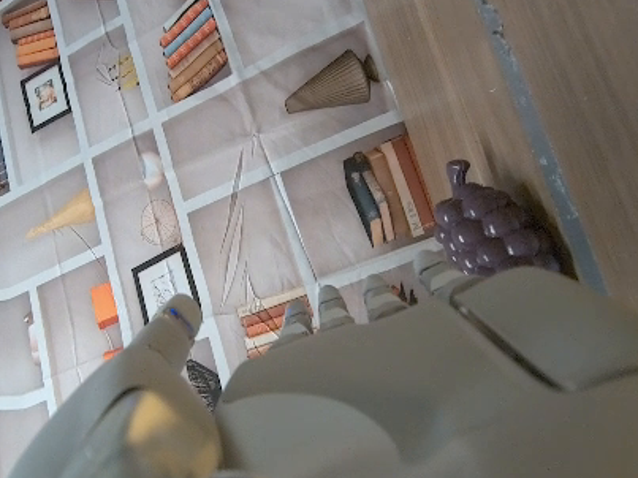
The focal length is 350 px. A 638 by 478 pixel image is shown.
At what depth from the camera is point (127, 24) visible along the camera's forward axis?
54.7cm

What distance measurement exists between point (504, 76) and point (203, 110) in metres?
0.41

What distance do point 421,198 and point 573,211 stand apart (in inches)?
9.94

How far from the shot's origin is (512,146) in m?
0.26

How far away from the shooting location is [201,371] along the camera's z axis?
18.41 inches

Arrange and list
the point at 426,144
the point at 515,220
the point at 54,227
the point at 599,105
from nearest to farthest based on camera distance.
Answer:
1. the point at 599,105
2. the point at 515,220
3. the point at 426,144
4. the point at 54,227

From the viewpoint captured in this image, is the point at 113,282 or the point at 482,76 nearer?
the point at 482,76

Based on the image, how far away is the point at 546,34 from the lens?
0.20 m

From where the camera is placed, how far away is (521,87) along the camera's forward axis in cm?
23.3

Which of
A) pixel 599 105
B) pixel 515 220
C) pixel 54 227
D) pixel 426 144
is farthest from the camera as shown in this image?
pixel 54 227

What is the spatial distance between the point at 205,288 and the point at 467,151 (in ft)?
1.16

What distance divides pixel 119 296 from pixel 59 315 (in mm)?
113

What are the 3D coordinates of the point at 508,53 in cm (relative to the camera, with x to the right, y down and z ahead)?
(11.2, -10.3, 23.2)

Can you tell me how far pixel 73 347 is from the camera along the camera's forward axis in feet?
1.60

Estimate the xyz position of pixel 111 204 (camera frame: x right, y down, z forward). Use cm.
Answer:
(-32.9, -5.0, 51.2)

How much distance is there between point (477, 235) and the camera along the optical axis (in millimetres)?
254

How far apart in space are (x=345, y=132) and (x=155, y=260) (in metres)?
0.32

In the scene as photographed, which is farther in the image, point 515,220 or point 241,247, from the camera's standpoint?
point 241,247

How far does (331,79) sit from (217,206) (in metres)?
0.23

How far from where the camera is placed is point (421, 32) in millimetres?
350

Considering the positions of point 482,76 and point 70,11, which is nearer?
point 482,76

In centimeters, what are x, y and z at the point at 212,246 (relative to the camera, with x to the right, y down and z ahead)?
(-15.5, 1.0, 48.7)

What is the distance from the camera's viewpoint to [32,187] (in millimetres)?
533
